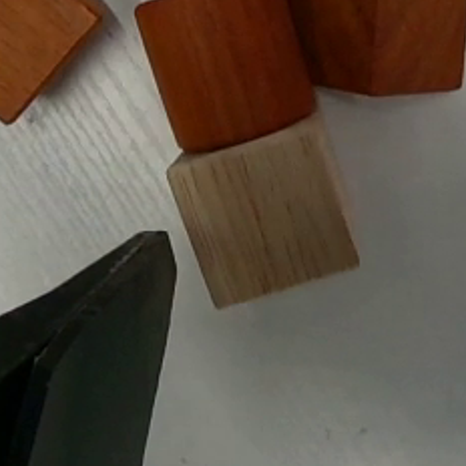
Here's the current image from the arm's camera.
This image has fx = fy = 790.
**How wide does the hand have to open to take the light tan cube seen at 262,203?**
3.0 cm.

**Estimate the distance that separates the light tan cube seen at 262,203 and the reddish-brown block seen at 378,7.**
4.3 cm.

